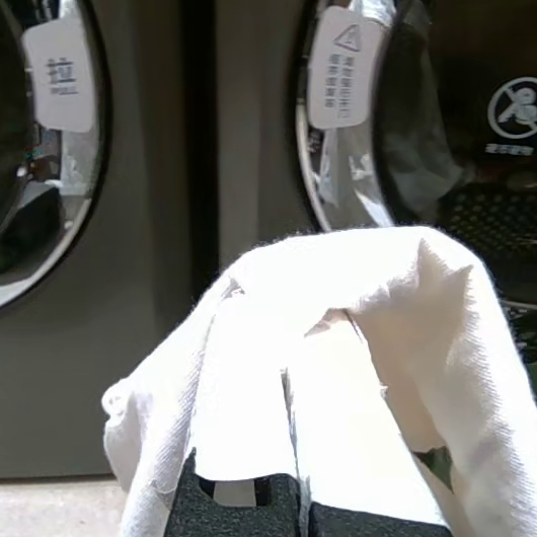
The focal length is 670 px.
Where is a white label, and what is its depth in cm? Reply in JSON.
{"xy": [54, 39], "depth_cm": 56.4}
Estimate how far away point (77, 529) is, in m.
0.896
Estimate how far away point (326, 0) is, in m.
0.519
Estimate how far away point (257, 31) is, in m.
0.543
